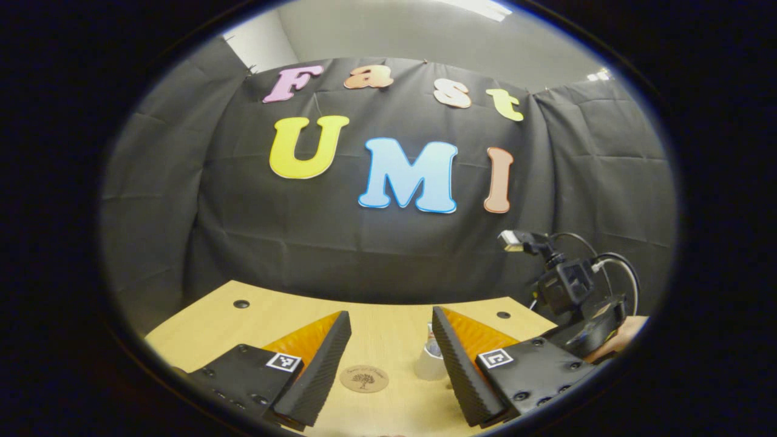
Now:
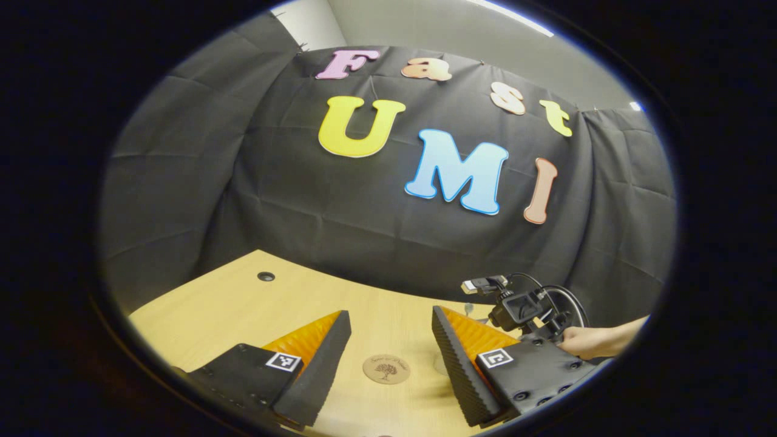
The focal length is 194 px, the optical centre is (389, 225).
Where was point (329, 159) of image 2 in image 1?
[282, 183]
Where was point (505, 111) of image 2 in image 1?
[450, 107]
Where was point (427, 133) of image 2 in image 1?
[374, 143]
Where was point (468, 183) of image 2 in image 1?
[420, 185]
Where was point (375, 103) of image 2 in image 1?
[320, 120]
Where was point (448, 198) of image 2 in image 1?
[402, 203]
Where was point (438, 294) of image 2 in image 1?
[414, 299]
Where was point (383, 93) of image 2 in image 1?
[327, 109]
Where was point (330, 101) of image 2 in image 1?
[277, 124]
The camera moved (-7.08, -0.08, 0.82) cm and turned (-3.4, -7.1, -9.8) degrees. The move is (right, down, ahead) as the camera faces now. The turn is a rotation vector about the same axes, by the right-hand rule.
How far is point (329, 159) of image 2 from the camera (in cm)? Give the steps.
Same point in image 1: (282, 183)
Lens distortion: too large to triangulate
Estimated depth: about 78.6 cm
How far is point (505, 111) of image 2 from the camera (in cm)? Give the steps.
Same point in image 1: (450, 107)
Lens distortion: too large to triangulate
Estimated depth: about 70.5 cm
